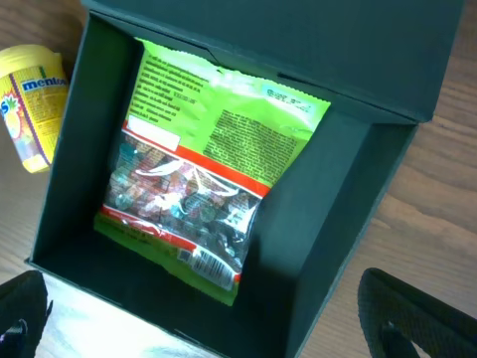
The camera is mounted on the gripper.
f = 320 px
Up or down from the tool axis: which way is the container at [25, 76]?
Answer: up
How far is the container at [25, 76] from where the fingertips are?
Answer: roughly 22 cm
